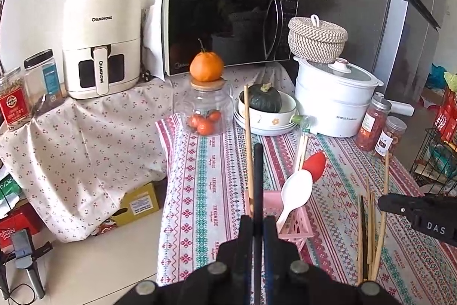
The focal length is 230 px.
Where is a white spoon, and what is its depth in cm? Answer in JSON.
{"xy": [297, 188], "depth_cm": 27.8}
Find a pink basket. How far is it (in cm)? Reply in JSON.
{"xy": [297, 222], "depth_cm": 29.8}
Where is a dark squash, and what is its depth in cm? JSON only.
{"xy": [266, 99], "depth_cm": 53.1}
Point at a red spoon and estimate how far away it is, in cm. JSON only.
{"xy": [313, 165], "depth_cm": 28.1}
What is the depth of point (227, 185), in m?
0.431
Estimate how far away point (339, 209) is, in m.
0.418
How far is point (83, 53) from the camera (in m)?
0.389
